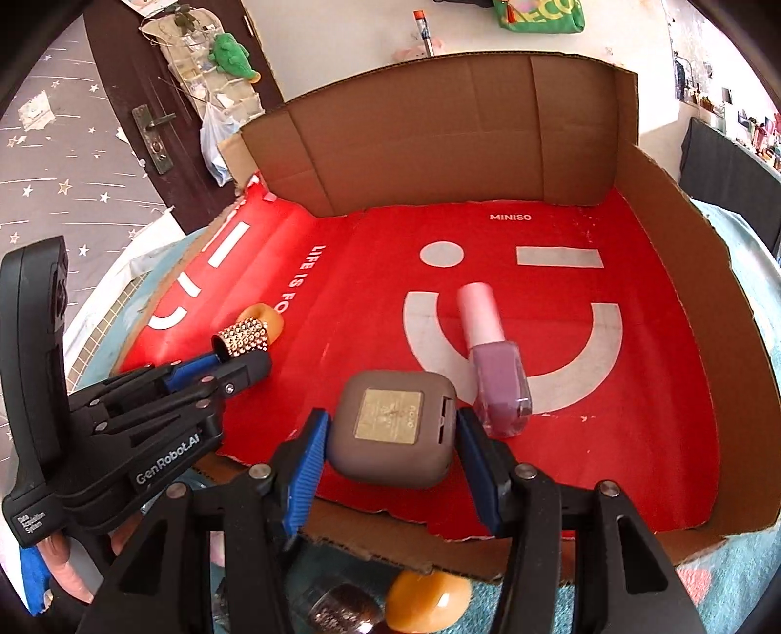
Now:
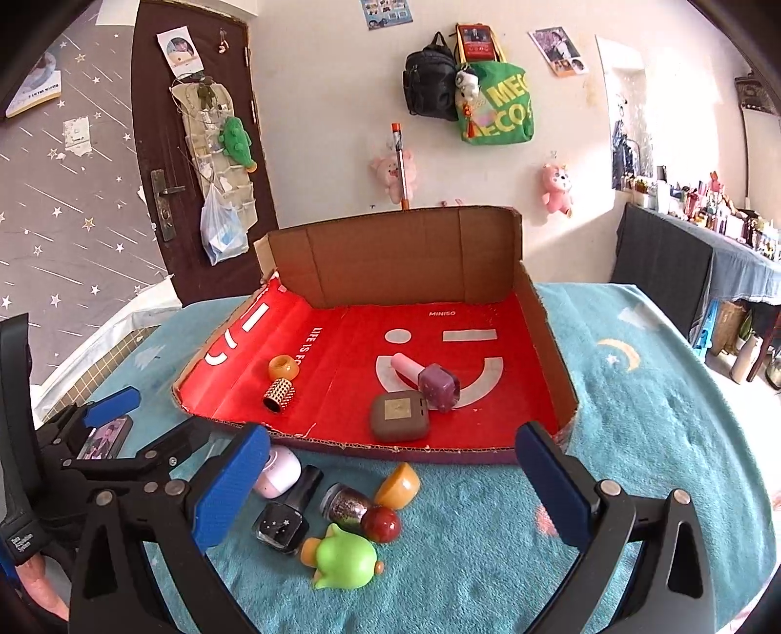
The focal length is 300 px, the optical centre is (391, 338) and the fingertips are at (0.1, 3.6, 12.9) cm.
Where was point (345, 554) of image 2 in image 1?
out of view
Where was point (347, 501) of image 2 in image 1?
[336, 616]
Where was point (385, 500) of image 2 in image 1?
[402, 624]
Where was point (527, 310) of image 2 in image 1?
[659, 227]
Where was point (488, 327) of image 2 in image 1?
[586, 245]
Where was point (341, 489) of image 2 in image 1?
[330, 588]
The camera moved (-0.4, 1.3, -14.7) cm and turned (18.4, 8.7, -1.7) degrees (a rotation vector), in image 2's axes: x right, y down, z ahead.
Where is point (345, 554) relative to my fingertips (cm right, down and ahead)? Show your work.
In image 1: out of view, so can't triangulate
Estimated depth ≈ 14.3 cm
Right of the camera ≈ -2.7 cm
Down from the camera ≈ 12.8 cm
From the fingertips = (right, down, depth) - fingertips = (-2.7, 12.8, 14.3) - (0.1, 3.6, 12.9) = (-2.8, 9.2, 1.4) cm
Would the fingertips close on that exact spot? no
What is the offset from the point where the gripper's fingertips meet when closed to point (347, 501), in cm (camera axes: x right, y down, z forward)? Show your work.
In image 1: (336, 616)
Lens distortion: too large to triangulate
Estimated depth ≈ 18.1 cm
Right of the camera ≈ -3.0 cm
Down from the camera ≈ 11.0 cm
From the fingertips = (right, down, depth) - fingertips = (-3.0, 11.0, 18.1) - (0.1, 3.6, 12.9) = (-3.1, 7.4, 5.2) cm
Would the fingertips close on that exact spot? no
